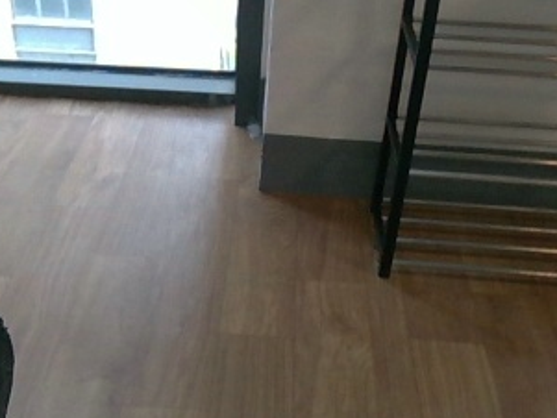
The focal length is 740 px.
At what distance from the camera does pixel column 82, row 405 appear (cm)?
85.6

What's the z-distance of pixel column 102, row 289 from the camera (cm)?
101.9

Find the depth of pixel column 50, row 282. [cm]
102.4

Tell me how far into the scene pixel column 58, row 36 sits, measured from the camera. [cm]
170.0

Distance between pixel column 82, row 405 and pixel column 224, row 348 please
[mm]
188

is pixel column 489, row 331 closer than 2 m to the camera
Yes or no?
yes

